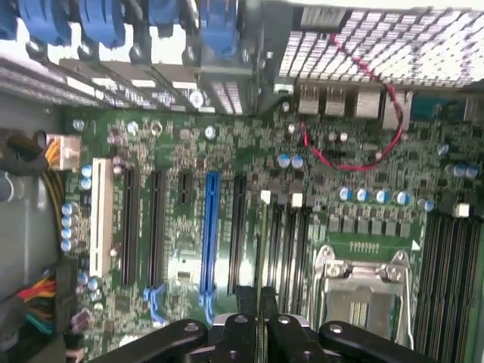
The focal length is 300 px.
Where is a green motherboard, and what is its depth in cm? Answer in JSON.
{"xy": [234, 187], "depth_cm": 21.7}
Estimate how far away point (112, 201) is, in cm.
22.6
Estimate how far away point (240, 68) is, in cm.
11.1
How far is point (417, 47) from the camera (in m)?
0.12
